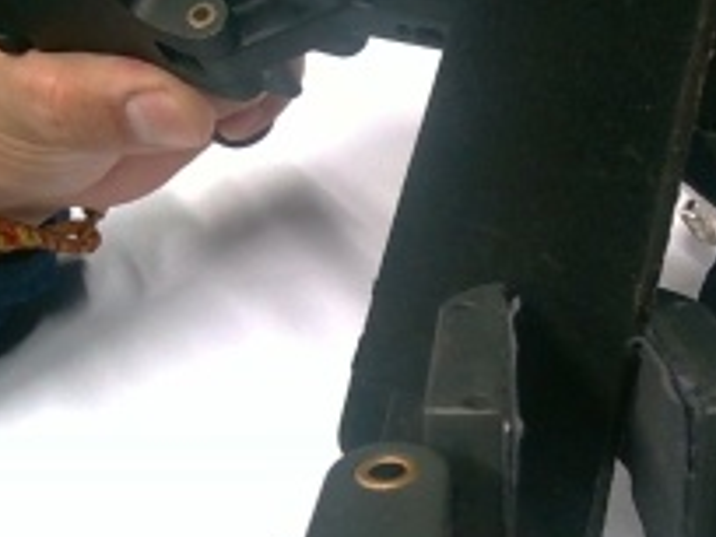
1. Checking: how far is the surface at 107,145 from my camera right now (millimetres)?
203
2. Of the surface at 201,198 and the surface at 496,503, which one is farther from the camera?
surface at 201,198
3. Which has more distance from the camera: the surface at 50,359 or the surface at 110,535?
surface at 50,359
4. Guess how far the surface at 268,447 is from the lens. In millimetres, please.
214
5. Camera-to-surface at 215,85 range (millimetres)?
174
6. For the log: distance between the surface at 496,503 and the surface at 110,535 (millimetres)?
179
